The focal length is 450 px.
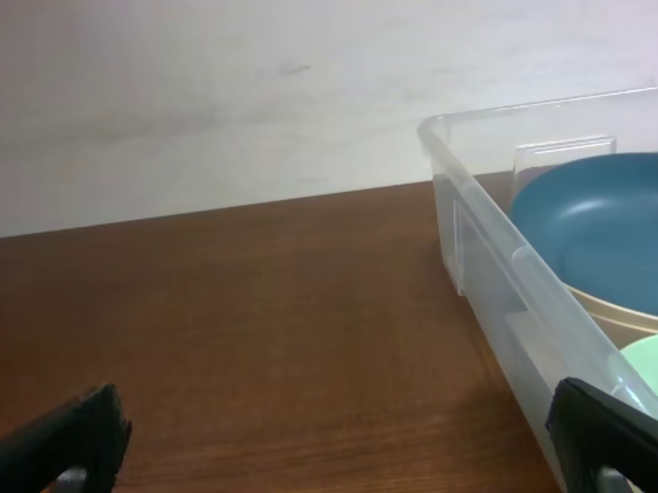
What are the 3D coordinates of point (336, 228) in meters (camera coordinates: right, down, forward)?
(0.010, -0.022, 0.539)

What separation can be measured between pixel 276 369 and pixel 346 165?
13.34 inches

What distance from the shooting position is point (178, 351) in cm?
38.5

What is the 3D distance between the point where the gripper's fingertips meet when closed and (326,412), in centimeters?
22.5

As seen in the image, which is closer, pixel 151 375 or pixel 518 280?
pixel 518 280

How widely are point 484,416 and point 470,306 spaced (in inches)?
4.54

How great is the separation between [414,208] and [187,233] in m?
0.296

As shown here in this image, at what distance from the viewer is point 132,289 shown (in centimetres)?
48.4

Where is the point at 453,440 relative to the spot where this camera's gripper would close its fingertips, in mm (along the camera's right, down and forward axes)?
(75, 87, 178)

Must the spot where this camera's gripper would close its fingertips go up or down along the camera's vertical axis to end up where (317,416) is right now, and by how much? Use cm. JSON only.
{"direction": "down", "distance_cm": 8.3}

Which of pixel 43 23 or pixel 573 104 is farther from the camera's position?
pixel 43 23

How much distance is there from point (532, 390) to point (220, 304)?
286 mm

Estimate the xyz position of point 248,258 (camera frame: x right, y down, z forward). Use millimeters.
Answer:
(-90, 13, 506)

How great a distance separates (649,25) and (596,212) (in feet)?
1.044

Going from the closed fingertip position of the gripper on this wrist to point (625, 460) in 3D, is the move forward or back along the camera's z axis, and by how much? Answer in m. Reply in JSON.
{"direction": "back", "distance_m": 0.025}

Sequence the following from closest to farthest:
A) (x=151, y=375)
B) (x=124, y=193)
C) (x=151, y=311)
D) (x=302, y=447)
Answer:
(x=302, y=447) < (x=151, y=375) < (x=151, y=311) < (x=124, y=193)

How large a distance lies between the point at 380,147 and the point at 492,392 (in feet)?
1.251

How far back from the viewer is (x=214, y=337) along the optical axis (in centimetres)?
39.4

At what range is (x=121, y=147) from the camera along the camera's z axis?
0.595 m

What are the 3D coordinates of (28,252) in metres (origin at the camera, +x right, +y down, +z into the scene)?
(-0.402, 0.008, 0.603)

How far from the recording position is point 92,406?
8.5cm

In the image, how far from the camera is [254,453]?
0.286 meters

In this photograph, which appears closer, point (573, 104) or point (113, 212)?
point (573, 104)

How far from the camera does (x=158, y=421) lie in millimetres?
322

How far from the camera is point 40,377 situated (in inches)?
15.04

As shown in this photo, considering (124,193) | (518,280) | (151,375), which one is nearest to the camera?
(518,280)

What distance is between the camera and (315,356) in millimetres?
355
